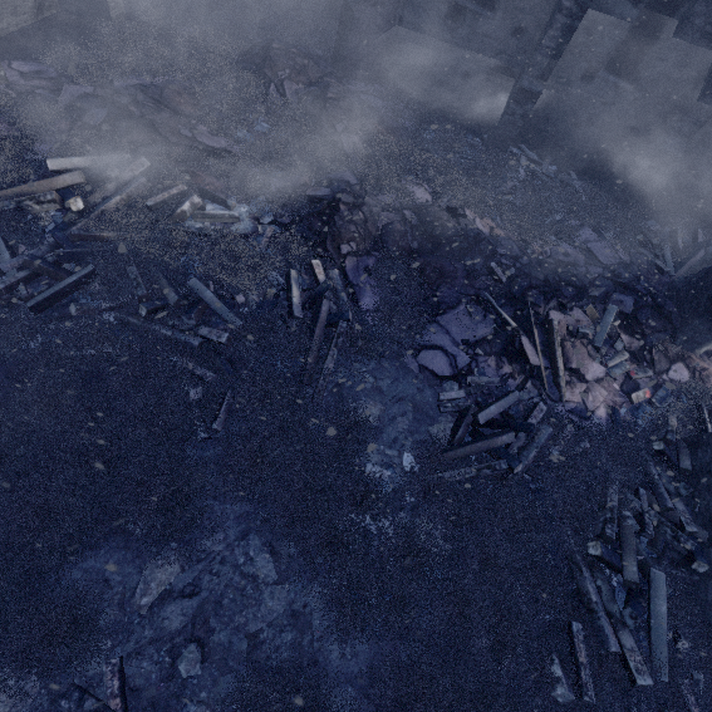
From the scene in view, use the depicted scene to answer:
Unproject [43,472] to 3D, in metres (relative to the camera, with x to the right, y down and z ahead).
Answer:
(-3.97, 1.49, 5.25)

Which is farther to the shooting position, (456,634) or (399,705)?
(456,634)

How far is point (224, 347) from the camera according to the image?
264 inches

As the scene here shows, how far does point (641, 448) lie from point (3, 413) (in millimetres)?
10758

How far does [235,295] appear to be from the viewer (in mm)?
7299

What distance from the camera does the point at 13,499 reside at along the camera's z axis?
5.01m

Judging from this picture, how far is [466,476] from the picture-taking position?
655cm

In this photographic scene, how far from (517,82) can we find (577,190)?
3.60m

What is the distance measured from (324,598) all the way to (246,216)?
7.29 m

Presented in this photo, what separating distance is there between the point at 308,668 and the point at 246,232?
24.5 ft

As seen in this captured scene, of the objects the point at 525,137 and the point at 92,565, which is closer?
the point at 92,565

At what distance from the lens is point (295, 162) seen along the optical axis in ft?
32.1

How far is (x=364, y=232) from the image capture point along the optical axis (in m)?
8.62

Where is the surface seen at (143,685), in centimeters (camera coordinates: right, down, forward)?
(-243, 378, 474)

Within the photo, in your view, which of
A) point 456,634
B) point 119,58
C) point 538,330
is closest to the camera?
point 456,634

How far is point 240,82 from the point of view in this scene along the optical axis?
10581mm

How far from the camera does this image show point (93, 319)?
6.44 meters

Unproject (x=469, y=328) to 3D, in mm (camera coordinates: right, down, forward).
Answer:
(2351, -573, 8250)

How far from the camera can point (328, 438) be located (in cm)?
629

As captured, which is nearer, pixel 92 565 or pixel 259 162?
pixel 92 565

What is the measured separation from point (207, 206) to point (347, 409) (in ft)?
17.6

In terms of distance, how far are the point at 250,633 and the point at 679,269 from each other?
13579 mm

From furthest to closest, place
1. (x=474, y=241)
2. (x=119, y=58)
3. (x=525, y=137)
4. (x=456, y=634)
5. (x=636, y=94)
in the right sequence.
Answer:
(x=525, y=137), (x=636, y=94), (x=119, y=58), (x=474, y=241), (x=456, y=634)
